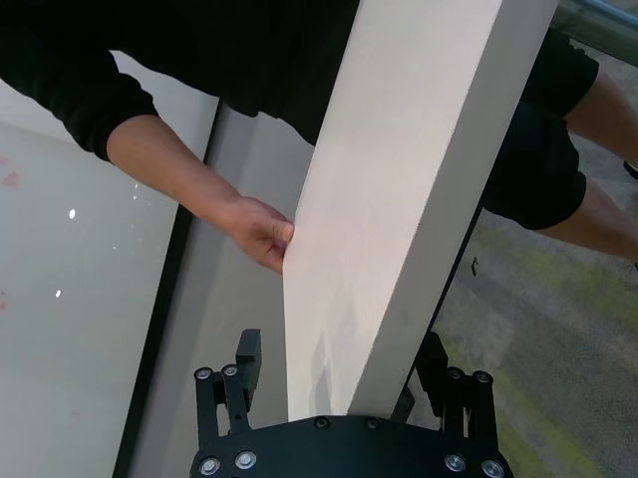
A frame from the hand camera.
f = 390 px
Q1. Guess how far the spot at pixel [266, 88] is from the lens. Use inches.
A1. It's about 22.0 inches away.

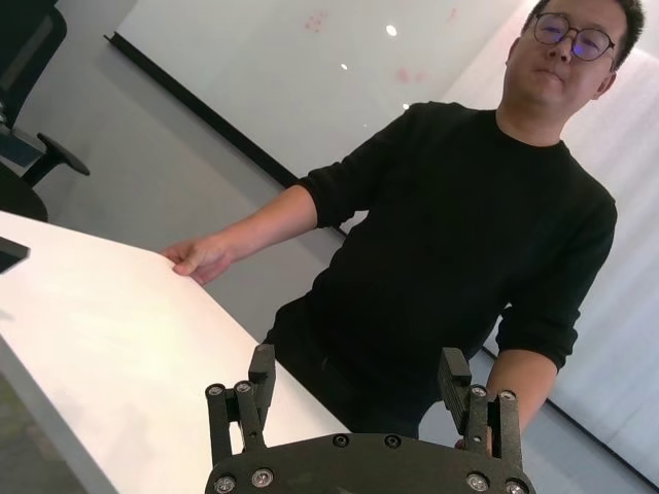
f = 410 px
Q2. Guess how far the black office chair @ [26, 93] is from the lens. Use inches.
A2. It's about 55.5 inches away.

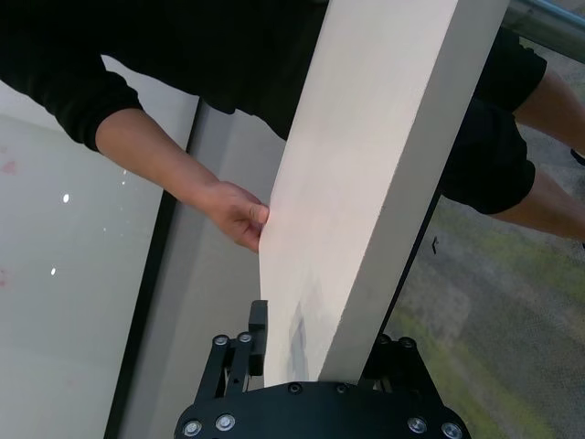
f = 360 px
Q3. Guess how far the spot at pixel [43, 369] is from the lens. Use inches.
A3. It's about 56.9 inches away.

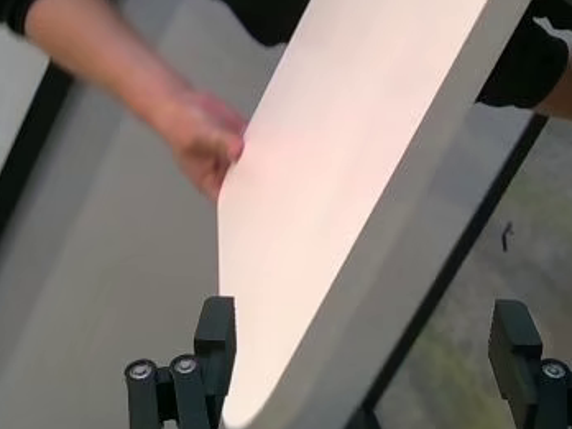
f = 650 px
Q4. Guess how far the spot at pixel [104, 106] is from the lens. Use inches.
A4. It's about 53.3 inches away.

